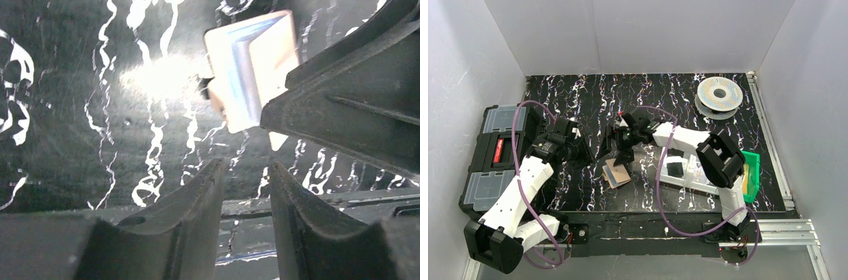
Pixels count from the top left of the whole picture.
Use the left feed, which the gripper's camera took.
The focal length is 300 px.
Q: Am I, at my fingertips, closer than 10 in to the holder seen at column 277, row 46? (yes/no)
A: Yes.
